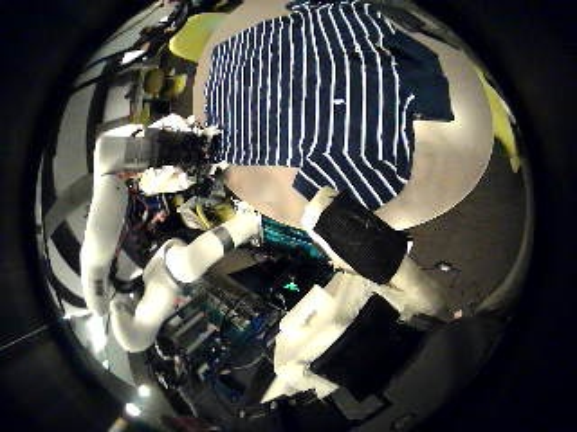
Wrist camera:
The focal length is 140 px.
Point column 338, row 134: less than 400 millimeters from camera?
yes
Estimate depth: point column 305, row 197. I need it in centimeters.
28.0 centimeters
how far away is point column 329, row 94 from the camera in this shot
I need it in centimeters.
18.5 centimeters
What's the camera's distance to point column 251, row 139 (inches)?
12.1 inches
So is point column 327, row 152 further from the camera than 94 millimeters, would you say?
yes
